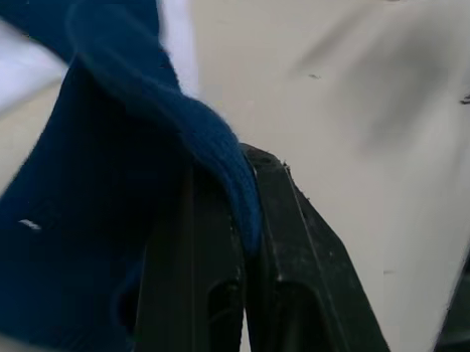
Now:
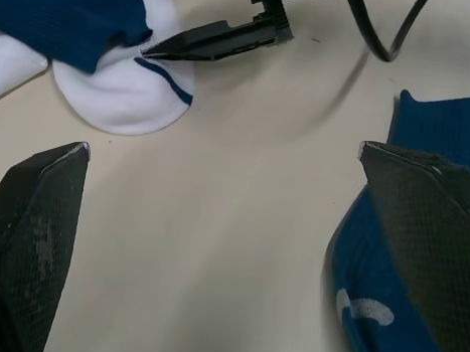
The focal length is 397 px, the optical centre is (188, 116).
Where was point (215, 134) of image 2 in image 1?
hidden
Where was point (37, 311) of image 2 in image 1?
on the gripper
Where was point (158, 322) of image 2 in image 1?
hidden
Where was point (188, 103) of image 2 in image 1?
hidden
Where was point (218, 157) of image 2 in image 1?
hidden
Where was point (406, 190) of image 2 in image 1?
on the gripper
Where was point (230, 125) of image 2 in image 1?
hidden
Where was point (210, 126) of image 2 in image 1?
hidden
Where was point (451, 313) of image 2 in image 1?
on the gripper
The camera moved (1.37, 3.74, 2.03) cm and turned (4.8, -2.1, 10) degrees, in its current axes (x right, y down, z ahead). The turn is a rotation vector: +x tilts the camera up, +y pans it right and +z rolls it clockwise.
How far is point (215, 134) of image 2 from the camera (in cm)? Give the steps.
In image 1: hidden, so can't triangulate
Depth ≈ 22.1 cm
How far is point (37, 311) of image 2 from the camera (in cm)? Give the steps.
In image 1: it moves with the camera, so can't triangulate
Depth ≈ 6.7 cm
